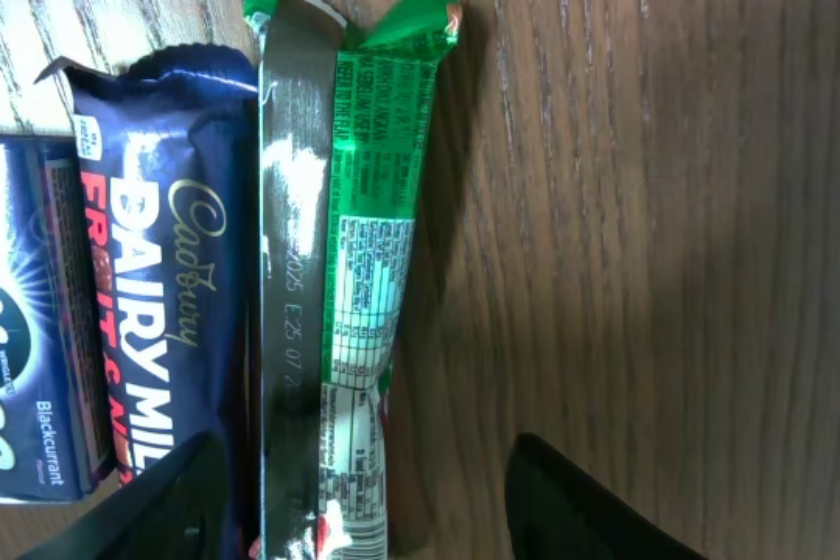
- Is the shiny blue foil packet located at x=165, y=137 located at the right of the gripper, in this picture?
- No.
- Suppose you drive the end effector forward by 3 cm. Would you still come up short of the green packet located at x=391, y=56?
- No.
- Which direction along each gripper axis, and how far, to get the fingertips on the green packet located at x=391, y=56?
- 6 mm to the right, 69 mm up and 18 mm forward.
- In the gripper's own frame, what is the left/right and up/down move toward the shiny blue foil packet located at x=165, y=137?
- 33 mm to the left and 56 mm up.
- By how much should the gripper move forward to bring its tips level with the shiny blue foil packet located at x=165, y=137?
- 19 mm.
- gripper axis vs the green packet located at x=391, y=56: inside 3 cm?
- No.
